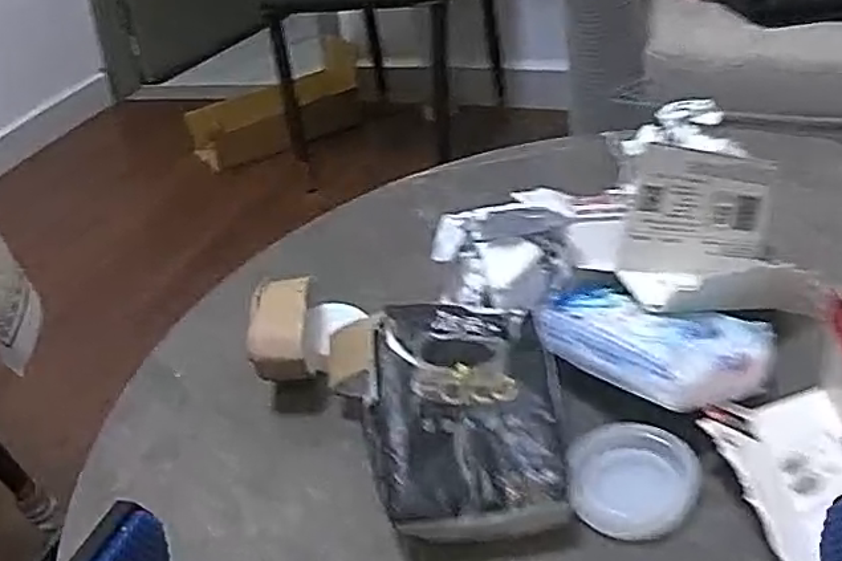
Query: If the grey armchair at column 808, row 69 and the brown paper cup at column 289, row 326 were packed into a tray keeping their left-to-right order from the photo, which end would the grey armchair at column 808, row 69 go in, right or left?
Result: Right.
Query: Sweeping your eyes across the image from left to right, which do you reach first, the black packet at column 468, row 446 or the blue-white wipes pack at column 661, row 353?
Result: The black packet.
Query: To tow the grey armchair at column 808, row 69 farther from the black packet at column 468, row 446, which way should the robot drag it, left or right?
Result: Right.
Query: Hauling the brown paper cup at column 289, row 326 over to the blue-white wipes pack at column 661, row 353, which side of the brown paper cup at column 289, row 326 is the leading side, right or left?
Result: Right.
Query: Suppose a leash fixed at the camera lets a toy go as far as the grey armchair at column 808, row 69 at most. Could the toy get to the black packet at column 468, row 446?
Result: Yes.
